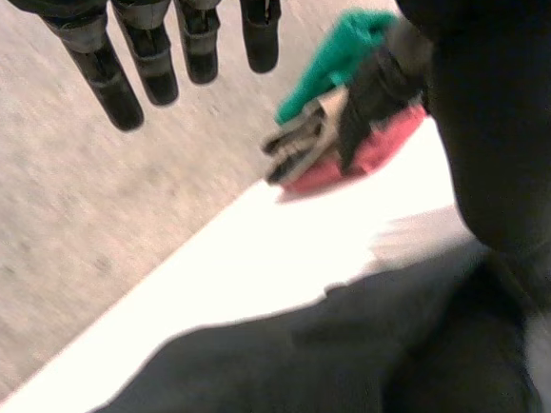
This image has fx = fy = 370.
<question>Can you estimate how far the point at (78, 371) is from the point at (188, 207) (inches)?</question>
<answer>about 15.5 in</answer>
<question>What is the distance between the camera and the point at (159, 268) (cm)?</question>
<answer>about 71.3 cm</answer>
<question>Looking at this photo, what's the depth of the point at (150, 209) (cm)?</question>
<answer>about 73.4 cm</answer>
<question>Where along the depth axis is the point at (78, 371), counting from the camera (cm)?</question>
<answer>about 46.9 cm</answer>
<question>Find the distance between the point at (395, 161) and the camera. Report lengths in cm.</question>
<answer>about 54.5 cm</answer>
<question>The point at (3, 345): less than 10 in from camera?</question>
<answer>no</answer>
